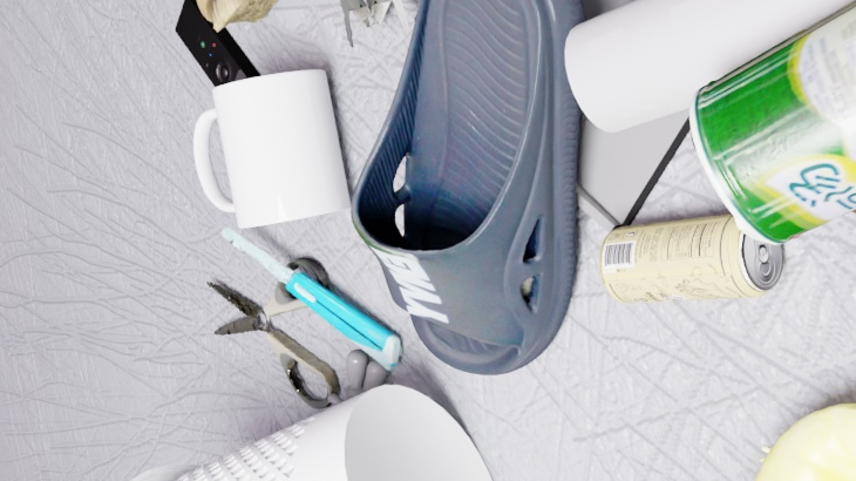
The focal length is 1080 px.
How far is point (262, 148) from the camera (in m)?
0.668
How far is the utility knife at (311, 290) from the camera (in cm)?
73.8
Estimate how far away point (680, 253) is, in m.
0.483
